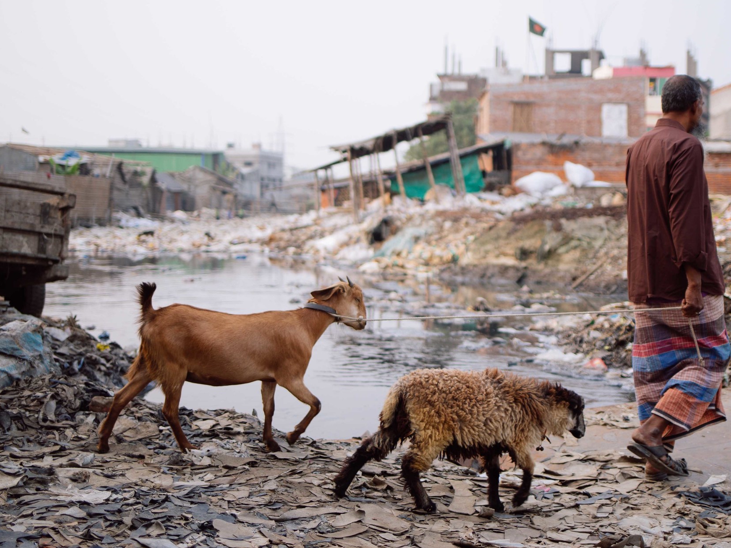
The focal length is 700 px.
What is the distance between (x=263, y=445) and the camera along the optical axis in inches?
192

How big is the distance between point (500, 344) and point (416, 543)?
6464mm

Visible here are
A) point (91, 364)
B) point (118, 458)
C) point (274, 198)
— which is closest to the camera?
point (118, 458)

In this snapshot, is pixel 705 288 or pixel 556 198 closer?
pixel 705 288

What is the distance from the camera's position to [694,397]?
385cm

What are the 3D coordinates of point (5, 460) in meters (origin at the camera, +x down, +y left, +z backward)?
(1.06, 2.04, -4.28)

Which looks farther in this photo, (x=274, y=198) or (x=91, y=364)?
(x=274, y=198)

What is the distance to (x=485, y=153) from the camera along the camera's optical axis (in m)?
32.2

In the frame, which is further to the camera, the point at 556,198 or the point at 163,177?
the point at 163,177

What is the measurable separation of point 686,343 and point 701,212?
793 millimetres

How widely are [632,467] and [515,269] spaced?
14.8 m

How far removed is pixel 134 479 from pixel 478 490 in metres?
1.95

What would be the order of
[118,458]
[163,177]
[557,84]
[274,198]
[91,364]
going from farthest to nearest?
1. [274,198]
2. [163,177]
3. [557,84]
4. [91,364]
5. [118,458]

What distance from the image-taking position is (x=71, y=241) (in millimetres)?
33906

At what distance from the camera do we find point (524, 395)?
3787 mm

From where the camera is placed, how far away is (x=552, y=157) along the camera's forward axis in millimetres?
29691

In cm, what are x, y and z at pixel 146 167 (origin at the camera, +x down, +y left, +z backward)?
(-785, 1588, -5280)

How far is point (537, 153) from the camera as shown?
29.7 metres

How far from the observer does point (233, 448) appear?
15.7ft

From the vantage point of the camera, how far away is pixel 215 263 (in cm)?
2552

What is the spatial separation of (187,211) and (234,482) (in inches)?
2297

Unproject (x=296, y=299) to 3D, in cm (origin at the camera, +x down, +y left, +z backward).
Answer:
(49, 132, -1393)

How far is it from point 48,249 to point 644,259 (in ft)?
21.6
